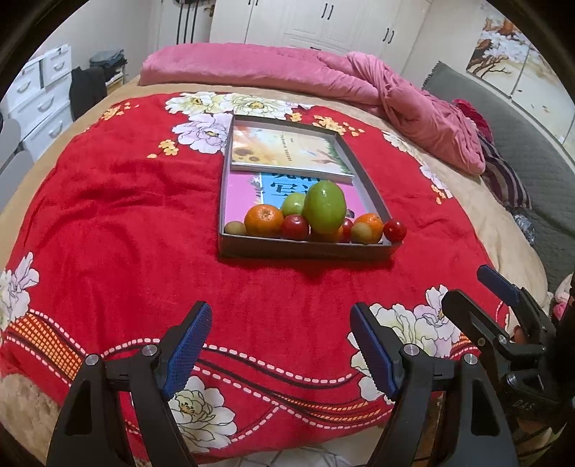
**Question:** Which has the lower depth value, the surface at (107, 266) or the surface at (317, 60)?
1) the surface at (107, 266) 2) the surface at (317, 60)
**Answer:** 1

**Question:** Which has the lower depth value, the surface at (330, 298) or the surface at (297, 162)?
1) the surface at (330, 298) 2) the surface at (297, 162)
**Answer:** 1

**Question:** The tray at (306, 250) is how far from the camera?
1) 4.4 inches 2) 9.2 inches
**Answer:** 2

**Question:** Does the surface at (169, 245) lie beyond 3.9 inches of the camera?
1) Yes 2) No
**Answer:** 1

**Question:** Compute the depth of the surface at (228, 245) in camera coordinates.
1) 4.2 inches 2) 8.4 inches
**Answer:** 2

